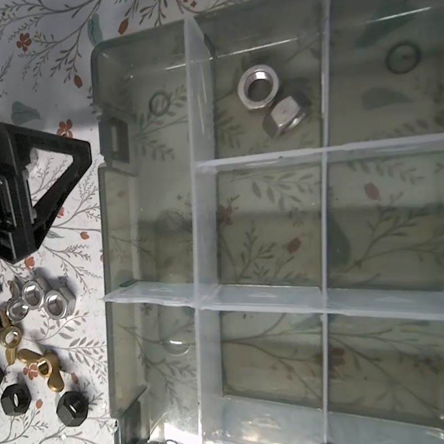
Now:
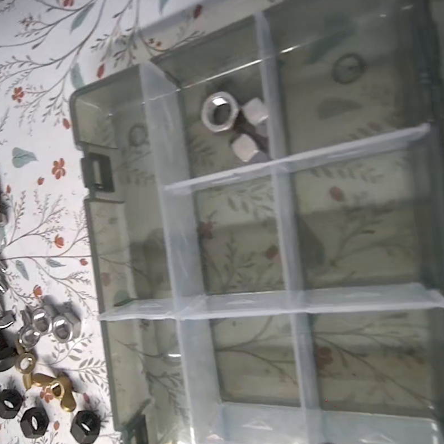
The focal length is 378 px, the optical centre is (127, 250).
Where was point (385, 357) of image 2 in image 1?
[399, 363]
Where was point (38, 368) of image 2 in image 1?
[23, 343]
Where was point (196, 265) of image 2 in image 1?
[212, 251]
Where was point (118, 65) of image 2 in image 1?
[144, 23]
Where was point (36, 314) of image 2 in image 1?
[27, 286]
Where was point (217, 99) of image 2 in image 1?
[258, 73]
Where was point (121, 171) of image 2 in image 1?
[137, 141]
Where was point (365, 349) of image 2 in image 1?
[381, 354]
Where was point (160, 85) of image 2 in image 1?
[199, 49]
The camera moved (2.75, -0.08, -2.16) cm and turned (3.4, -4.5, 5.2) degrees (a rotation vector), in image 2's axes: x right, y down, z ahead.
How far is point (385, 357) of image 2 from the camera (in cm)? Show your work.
Same point in image 1: (399, 363)
Lens distortion: small, but non-square pixels can throw off triangulation
Depth by eye ≈ 22.4 cm
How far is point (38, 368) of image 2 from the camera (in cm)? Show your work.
Same point in image 1: (23, 343)
Lens distortion: small, but non-square pixels can throw off triangulation
Depth by eye ≈ 36.8 cm
